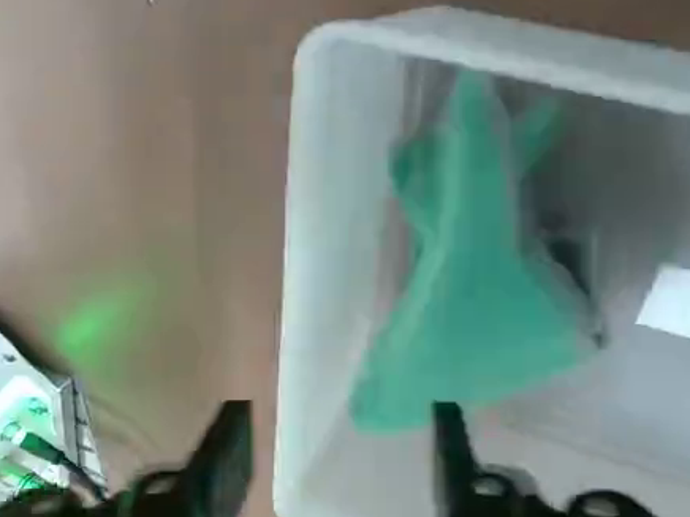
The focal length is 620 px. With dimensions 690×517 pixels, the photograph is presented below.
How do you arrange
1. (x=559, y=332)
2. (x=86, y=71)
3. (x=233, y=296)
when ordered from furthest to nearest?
1. (x=233, y=296)
2. (x=86, y=71)
3. (x=559, y=332)

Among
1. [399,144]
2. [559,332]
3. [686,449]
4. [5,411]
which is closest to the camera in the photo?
[559,332]

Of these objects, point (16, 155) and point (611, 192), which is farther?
point (16, 155)

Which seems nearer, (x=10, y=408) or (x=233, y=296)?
(x=233, y=296)

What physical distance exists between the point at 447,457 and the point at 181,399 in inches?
15.23

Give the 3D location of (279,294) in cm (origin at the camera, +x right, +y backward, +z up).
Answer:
(-4.0, -37.8, -2.2)

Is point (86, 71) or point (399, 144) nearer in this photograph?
point (399, 144)

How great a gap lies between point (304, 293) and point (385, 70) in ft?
0.31

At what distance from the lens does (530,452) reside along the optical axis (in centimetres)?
33.1

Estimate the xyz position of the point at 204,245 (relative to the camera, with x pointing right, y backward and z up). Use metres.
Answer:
(-0.085, -0.379, 0.008)

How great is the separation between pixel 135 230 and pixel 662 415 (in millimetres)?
324

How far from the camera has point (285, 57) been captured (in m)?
0.29

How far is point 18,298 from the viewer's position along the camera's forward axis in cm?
48.5

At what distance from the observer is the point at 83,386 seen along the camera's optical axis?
51.8 centimetres

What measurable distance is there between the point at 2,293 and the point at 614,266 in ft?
1.46

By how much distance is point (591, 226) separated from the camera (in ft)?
0.89

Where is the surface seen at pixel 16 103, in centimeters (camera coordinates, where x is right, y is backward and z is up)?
(-19.9, -37.6, 9.4)

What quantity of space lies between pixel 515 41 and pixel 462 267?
8.9cm

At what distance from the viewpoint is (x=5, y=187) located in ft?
1.39

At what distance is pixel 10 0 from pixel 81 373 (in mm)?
292

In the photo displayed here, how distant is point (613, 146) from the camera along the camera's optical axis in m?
0.25

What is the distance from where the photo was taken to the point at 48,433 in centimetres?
54.8

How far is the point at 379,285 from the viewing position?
330 mm
